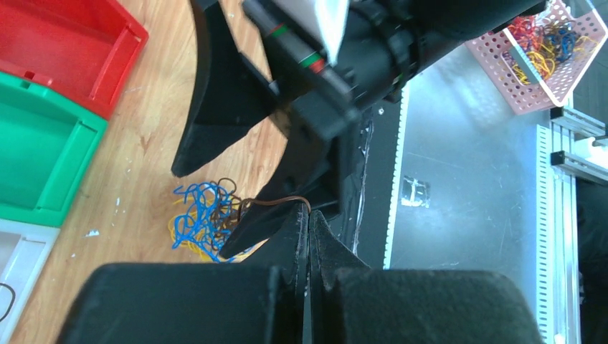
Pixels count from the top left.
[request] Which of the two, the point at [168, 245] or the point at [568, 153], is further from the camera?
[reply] the point at [568, 153]
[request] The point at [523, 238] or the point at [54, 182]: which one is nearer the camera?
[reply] the point at [54, 182]
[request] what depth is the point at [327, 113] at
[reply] approx. 4.6 in
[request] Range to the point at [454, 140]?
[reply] approx. 22.1 in
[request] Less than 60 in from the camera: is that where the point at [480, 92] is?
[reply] yep
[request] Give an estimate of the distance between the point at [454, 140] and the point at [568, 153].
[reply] approx. 11.5 in
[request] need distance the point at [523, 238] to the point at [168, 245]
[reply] approx. 24.5 in
